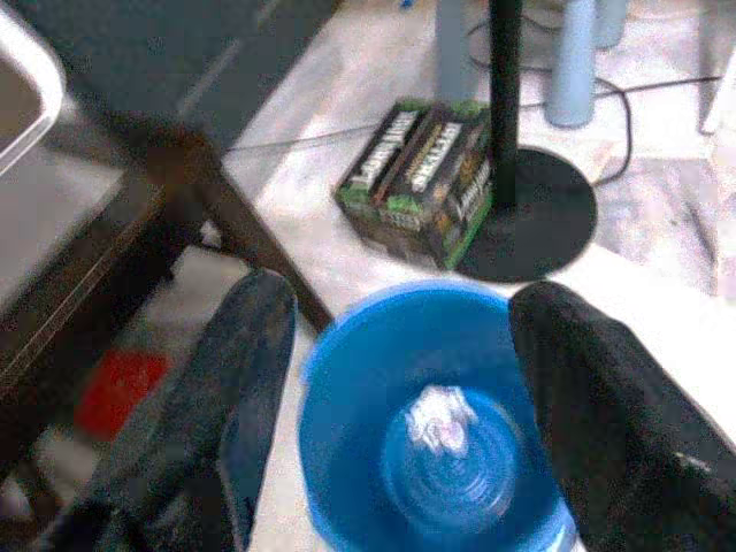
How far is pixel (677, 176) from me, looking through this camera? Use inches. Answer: 29.6 in
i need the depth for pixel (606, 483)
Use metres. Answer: 0.066 m
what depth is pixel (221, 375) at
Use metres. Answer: 0.064 m
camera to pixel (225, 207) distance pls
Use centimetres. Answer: 46.3 cm
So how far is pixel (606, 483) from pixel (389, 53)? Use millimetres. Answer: 1196 mm
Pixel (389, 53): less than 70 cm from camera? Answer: no
